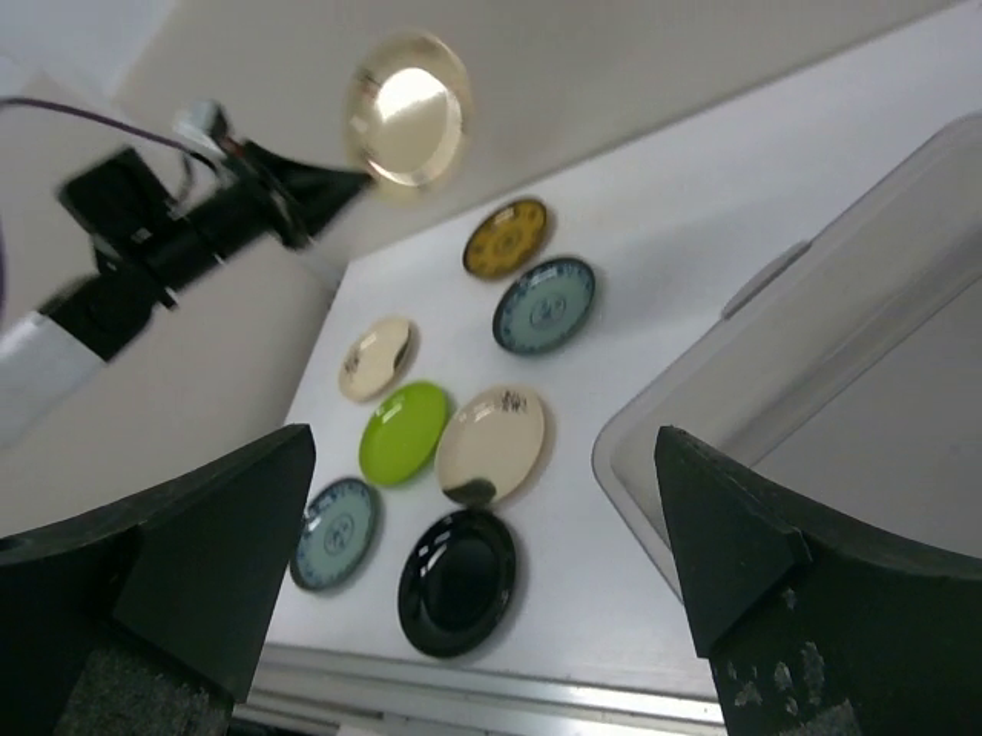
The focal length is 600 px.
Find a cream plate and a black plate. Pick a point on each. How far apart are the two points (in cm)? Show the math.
Cream plate: at (407, 112), depth ≈ 54.0 cm
Black plate: at (458, 572), depth ≈ 62.3 cm
Offset across the image ≈ 44.5 cm
Depth offset = 62.3 - 54.0 = 8.3 cm
Distance = √(offset across the image² + depth offset²) = √(44.5² + 8.3²) = 45.3 cm
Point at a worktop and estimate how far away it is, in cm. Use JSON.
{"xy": [675, 215], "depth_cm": 72.3}
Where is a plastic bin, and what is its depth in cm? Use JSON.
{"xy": [798, 370], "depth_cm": 52.8}
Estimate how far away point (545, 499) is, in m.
0.615
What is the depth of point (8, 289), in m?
0.791
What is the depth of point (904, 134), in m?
0.592
